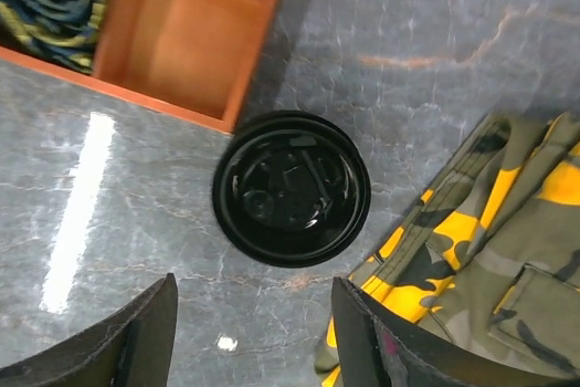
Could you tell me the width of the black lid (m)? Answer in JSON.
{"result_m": 0.088}
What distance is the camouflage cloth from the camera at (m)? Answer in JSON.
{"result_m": 0.294}
